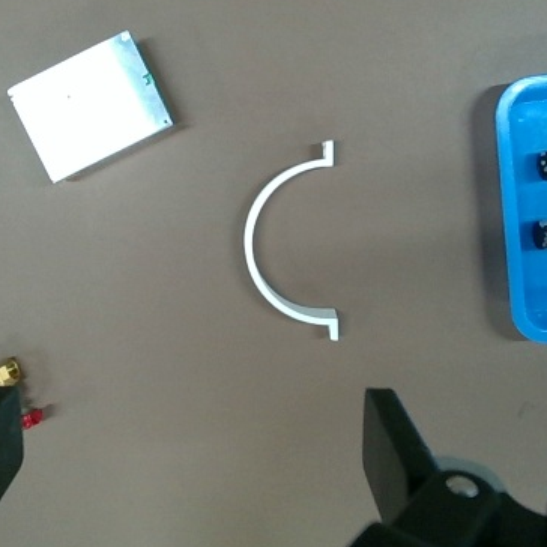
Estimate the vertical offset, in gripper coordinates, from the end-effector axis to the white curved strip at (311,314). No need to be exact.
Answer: 0.09 metres down
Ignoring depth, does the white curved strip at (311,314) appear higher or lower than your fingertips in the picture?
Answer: Higher
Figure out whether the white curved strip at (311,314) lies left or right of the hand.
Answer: Right
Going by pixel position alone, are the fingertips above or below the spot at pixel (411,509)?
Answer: Above
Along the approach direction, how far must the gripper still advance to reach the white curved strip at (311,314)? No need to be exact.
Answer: 0.41 metres
